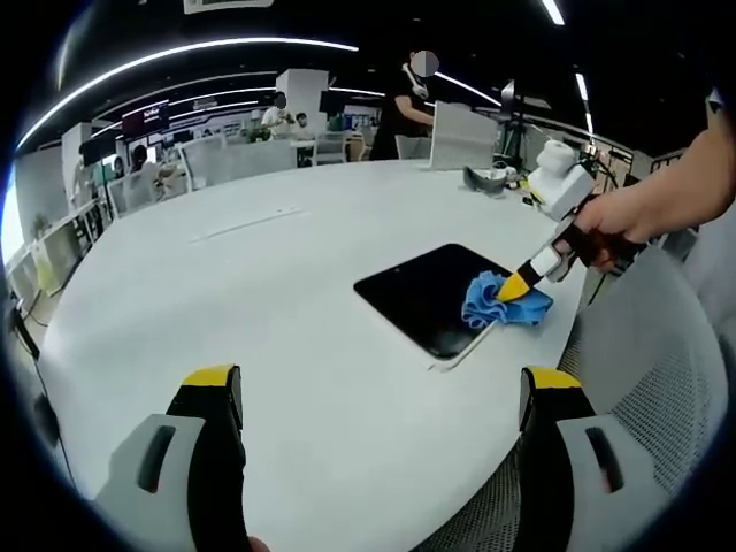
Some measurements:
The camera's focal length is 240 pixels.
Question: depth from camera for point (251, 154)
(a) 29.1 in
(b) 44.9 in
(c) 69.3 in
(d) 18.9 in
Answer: b

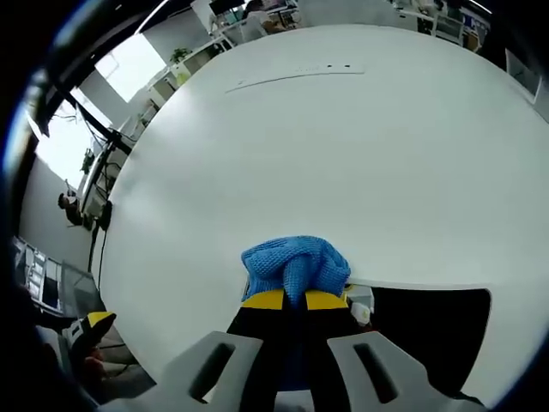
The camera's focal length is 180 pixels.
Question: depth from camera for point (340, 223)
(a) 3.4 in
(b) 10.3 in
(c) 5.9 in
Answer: c

